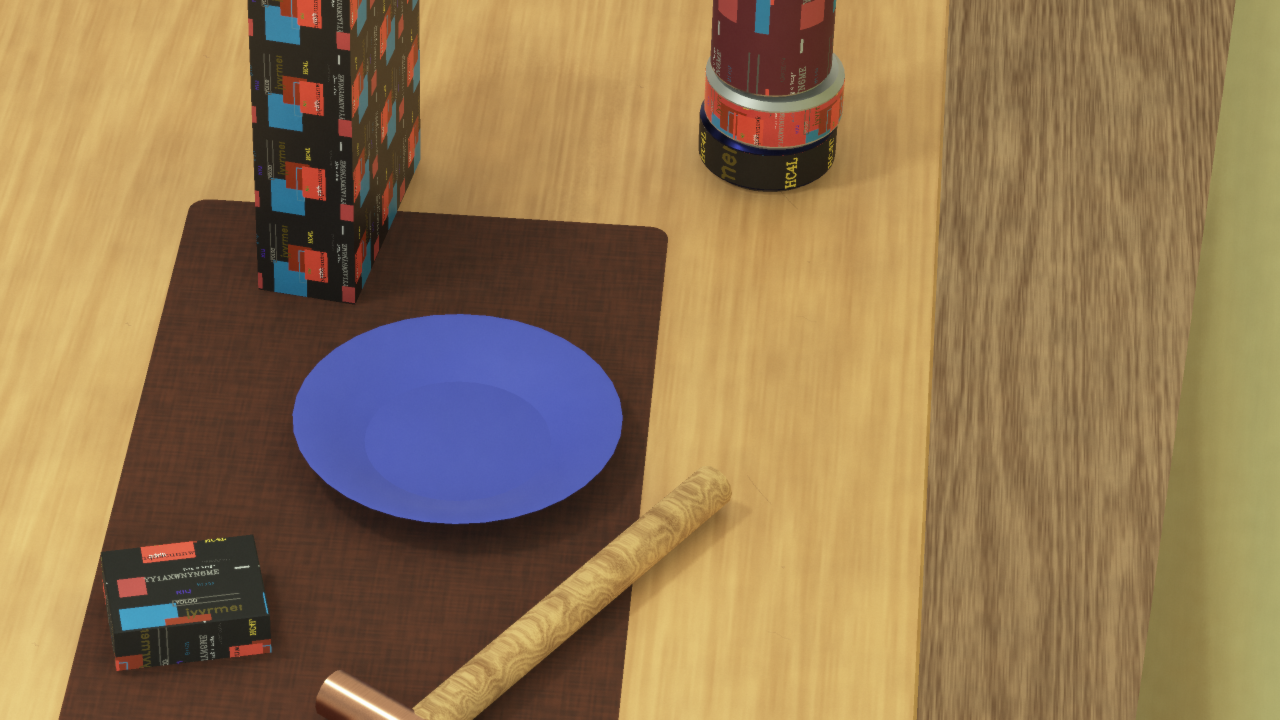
1. which is nearer, pixel (1160, 422) or pixel (433, 354)
(A) pixel (433, 354)
(B) pixel (1160, 422)
A
2. How much distance separates the camera from the plate near (457, 418)?
(A) 7.2 m
(B) 5.0 m
(C) 3.4 m
(D) 2.4 m
D
3. Along the viewing direction, how far away is the box near (185, 602)?
(A) 4.6 m
(B) 0.5 m
(C) 2.2 m
(D) 1.1 m
C
4. Find the depth of pixel (685, 197).
(A) 4.2 m
(B) 6.8 m
(C) 11.0 m
(D) 2.6 m
D
